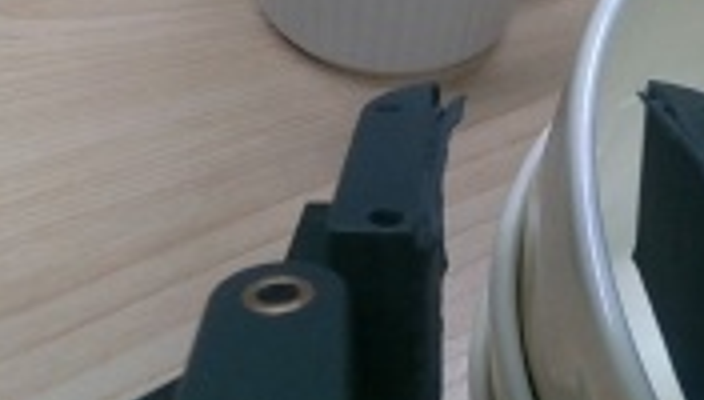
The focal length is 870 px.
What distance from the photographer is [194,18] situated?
0.906ft

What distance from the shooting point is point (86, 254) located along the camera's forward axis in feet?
0.73

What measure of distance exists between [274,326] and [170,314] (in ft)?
0.50

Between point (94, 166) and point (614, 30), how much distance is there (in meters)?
0.17

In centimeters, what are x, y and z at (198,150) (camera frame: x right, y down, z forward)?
(-4.1, -1.4, 24.5)

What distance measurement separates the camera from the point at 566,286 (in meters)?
0.08

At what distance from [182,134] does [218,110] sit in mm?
13

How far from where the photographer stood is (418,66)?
257 millimetres

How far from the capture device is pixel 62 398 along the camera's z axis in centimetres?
20.1

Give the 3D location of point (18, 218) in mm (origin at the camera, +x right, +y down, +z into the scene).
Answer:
(-82, 4, 228)

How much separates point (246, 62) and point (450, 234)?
85 millimetres

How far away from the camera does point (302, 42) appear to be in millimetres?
261

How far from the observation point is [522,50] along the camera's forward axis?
27.7cm

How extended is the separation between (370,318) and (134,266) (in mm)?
154

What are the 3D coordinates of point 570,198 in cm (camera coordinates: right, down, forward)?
(2.1, 0.0, 8.0)

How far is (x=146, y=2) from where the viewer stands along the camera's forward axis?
0.918 feet

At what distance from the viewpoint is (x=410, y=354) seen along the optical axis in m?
0.08
